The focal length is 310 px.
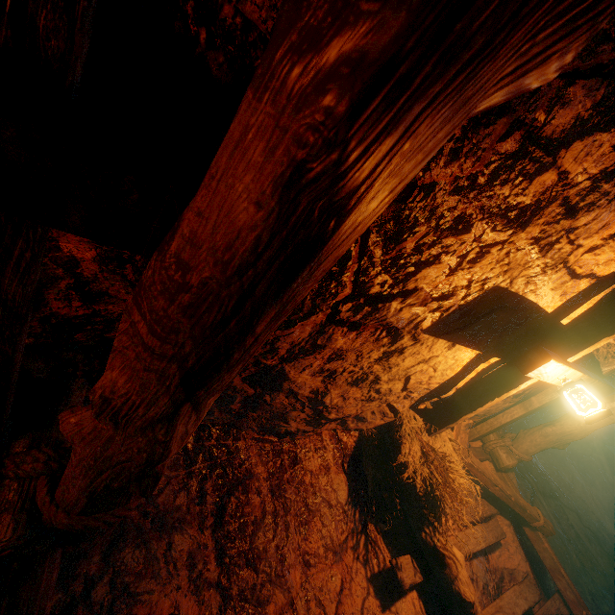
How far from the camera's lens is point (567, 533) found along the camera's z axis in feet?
21.0

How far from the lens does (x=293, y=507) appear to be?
3.25 meters

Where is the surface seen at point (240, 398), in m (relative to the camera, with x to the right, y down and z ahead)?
(-0.62, 0.84, 2.85)

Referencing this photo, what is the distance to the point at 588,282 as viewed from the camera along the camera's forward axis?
2.91 meters

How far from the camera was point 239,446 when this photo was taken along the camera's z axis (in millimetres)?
3238

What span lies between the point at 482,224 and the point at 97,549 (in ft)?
11.0

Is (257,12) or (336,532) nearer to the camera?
(257,12)

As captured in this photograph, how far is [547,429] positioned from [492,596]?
2.51 m

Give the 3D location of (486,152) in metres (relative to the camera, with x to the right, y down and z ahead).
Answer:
(0.80, -0.70, 1.38)

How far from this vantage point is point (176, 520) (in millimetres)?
2607

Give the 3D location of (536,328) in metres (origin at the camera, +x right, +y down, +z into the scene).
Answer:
(2.49, 0.22, 3.34)

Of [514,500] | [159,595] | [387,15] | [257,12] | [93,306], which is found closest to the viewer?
[387,15]

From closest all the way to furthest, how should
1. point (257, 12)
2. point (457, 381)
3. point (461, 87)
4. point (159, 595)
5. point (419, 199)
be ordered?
point (461, 87) → point (257, 12) → point (419, 199) → point (159, 595) → point (457, 381)

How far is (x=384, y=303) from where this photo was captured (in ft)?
6.67

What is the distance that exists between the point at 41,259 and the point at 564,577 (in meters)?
7.00

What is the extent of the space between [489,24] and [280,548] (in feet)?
12.0

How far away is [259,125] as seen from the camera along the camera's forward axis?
20.6 inches

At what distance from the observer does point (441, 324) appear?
264cm

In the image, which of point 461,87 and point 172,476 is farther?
point 172,476

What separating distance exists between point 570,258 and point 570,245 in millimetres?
290

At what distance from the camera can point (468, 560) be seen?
4.11 m

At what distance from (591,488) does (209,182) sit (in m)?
13.6

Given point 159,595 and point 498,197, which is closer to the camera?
point 498,197
